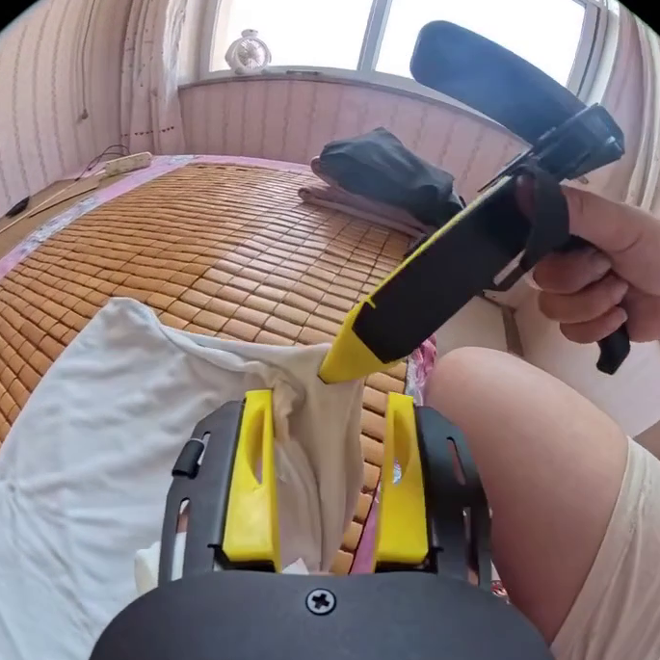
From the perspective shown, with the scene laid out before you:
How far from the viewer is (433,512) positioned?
0.200 feet

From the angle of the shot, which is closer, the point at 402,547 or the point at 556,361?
the point at 402,547

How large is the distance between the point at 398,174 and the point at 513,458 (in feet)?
1.645

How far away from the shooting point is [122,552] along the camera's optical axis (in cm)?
12.0

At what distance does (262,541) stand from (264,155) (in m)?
1.730

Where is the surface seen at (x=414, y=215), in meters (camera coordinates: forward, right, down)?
(0.521, 0.168, -0.237)

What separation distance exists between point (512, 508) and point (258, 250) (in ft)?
1.539

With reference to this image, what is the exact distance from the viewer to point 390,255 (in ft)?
1.554

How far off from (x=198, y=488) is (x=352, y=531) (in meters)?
0.164

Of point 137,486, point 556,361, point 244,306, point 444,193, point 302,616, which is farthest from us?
point 556,361

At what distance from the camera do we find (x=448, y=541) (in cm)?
5.2

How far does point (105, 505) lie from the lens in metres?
0.142

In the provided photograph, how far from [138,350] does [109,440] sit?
9.9 cm

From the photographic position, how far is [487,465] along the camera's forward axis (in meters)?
0.203

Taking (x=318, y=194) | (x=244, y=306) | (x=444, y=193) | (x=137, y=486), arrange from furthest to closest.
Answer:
(x=318, y=194)
(x=444, y=193)
(x=244, y=306)
(x=137, y=486)

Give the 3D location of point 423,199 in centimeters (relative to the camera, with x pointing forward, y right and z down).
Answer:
(47.7, 17.2, -25.2)

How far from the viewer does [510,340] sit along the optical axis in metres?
1.308

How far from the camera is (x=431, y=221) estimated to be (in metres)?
0.509

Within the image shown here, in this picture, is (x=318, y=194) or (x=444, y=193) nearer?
(x=444, y=193)

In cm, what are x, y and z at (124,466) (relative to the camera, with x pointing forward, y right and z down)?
(17.0, -17.7, 10.6)

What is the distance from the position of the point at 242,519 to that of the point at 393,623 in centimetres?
4.7

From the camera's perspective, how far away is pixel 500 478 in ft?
0.617
